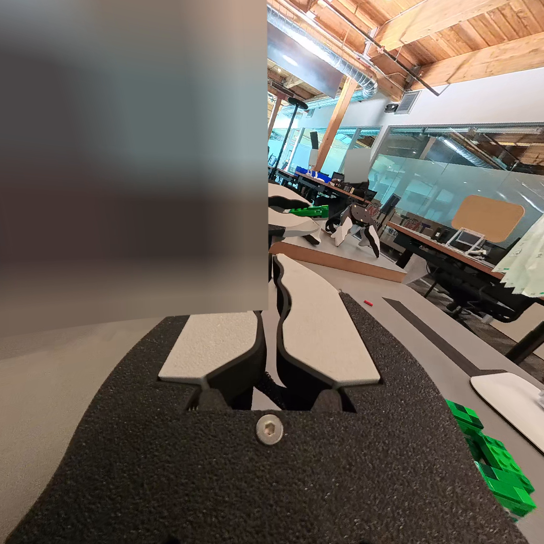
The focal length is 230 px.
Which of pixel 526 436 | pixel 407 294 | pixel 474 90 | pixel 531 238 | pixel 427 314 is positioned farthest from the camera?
pixel 474 90

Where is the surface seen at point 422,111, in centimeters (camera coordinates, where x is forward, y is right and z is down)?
(440.9, 289.8, -309.5)

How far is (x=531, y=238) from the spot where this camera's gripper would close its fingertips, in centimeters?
40.8

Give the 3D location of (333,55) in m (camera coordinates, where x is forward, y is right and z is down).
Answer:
(3.839, 1.027, -3.648)

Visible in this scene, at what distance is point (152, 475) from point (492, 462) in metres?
0.240

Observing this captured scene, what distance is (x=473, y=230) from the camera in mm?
1540

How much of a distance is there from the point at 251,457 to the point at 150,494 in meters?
0.018

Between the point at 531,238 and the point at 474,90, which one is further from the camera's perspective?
the point at 474,90

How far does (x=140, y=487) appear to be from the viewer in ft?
0.136

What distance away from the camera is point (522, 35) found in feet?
10.099

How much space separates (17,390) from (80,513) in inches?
5.61

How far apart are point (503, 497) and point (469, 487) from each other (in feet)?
0.539

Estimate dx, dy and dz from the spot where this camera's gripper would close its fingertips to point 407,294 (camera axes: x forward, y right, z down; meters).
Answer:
(0.401, 0.323, 0.064)

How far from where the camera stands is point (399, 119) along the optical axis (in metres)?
4.856

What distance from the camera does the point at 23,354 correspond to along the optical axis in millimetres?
143

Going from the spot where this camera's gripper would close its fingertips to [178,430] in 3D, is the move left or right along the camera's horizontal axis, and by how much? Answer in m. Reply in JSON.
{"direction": "left", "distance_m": 0.020}

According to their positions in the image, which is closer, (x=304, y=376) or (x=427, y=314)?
(x=304, y=376)

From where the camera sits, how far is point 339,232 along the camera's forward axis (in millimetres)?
581

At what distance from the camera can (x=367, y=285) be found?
1.643 feet

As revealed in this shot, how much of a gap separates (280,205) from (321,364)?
9.88 inches

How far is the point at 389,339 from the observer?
75 millimetres

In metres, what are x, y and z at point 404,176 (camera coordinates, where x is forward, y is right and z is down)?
(4.619, 2.675, -1.930)

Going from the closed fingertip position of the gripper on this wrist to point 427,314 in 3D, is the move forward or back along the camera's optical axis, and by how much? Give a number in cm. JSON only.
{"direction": "forward", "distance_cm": 33.1}

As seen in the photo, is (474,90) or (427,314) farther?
(474,90)

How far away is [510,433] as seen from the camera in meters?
0.242

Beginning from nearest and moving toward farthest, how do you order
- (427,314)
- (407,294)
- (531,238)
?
(531,238)
(427,314)
(407,294)

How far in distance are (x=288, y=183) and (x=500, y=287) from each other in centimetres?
401.4
